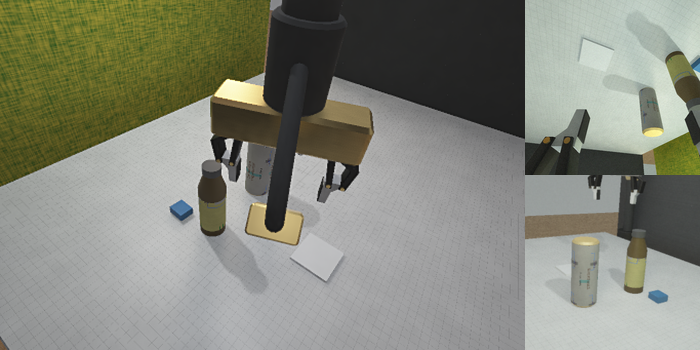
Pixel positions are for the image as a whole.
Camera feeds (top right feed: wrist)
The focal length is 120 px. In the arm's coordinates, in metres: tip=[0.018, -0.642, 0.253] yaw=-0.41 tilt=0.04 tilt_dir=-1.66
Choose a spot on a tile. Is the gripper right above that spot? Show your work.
Tile: pixel (595, 55)
Spot straight below the gripper: (631, 31)
Gap right in the image ≈ -0.083 m
Gap up in the image ≈ -0.052 m
Image right, in the arm's axes = (cos(yaw), sin(yaw)) = (cos(-0.41), sin(-0.41)) = (0.917, -0.399)
Image up, in the arm's axes = (-sin(yaw), cos(yaw)) = (0.399, 0.917)
Move = gap right · image right + gap up · image up = -0.083 · (0.917, -0.399) + (-0.052) · (0.399, 0.917) = (-0.097, -0.015) m
Goal = tip + move = (0.018, -0.642) + (-0.097, -0.015) = (-0.079, -0.657) m
Distance to move = √((-0.097)² + (-0.015)²) = 0.098 m
Lined up (within 0.02 m)? 0.098 ≥ 0.02, so no
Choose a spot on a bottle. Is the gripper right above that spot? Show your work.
Bottle: pixel (686, 81)
Spot straight below the gripper: (631, 31)
Gap right in the image ≈ 0.095 m
Gap up in the image ≈ -0.048 m
Image right, in the arm's axes = (cos(yaw), sin(yaw)) = (cos(-0.41), sin(-0.41)) = (0.917, -0.399)
Image up, in the arm's axes = (-sin(yaw), cos(yaw)) = (0.399, 0.917)
Move = gap right · image right + gap up · image up = 0.095 · (0.917, -0.399) + (-0.048) · (0.399, 0.917) = (0.068, -0.082) m
Goal = tip + move = (0.018, -0.642) + (0.068, -0.082) = (0.086, -0.724) m
Distance to move = √(0.068² + (-0.082)²) = 0.107 m
Lined up (within 0.02 m)? 0.107 ≥ 0.02, so no
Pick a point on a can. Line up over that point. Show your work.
Can: pixel (650, 113)
Spot straight below the gripper: (631, 31)
Gap right in the image ≈ 0.049 m
Gap up in the image ≈ -0.166 m
Image right, in the arm's axes = (cos(yaw), sin(yaw)) = (cos(-0.41), sin(-0.41)) = (0.917, -0.399)
Image up, in the arm's axes = (-sin(yaw), cos(yaw)) = (0.399, 0.917)
Move = gap right · image right + gap up · image up = 0.049 · (0.917, -0.399) + (-0.166) · (0.399, 0.917) = (-0.021, -0.172) m
Goal = tip + move = (0.018, -0.642) + (-0.021, -0.172) = (-0.003, -0.814) m
Distance to move = √((-0.021)² + (-0.172)²) = 0.173 m
Lined up before moving (within 0.02 m)? 0.173 ≥ 0.02, so no
